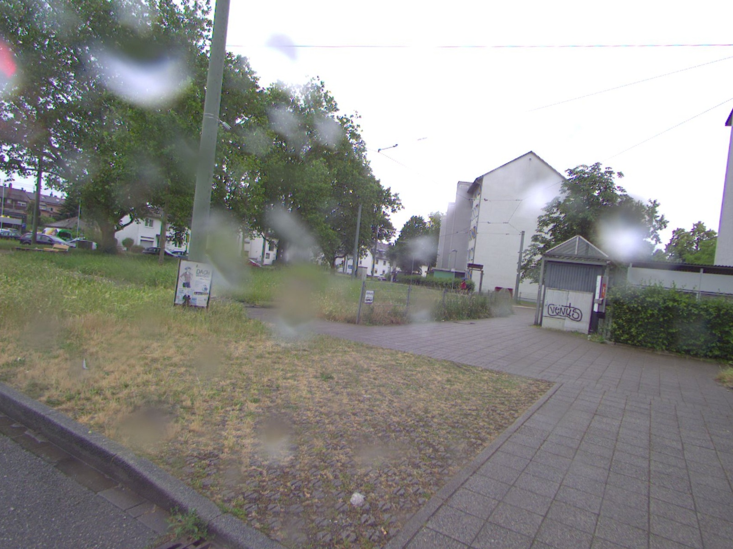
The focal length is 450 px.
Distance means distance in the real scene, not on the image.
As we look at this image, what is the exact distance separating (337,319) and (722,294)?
10.4 m

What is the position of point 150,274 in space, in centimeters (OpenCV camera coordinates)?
(-815, 0, 1765)

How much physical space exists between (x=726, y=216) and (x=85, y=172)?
3545 centimetres

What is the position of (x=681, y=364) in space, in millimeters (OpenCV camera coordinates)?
(7153, 1976, 9816)

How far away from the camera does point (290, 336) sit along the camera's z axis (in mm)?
8797

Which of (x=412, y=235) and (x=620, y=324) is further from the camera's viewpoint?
(x=412, y=235)

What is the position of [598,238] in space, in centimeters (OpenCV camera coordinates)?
(1874, -283, 3555)

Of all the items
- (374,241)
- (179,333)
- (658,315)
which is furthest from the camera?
(374,241)

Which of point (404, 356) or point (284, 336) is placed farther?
point (284, 336)

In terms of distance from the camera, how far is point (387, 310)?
1313 centimetres

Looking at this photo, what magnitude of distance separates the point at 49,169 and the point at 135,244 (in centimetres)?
4405

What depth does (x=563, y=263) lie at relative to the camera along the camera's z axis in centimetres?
1569

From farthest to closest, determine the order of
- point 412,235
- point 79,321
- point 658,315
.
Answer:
point 412,235 > point 658,315 > point 79,321

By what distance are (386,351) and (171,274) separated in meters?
11.8

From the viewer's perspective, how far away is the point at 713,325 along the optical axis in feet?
35.6

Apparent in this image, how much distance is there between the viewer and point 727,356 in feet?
35.2

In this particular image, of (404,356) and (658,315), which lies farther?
(658,315)

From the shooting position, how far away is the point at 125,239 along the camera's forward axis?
78.1 m

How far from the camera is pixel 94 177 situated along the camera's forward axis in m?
27.6

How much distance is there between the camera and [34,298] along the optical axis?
24.4 ft

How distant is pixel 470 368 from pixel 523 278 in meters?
38.8

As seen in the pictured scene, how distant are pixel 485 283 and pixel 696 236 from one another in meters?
39.2

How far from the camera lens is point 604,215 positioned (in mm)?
36558
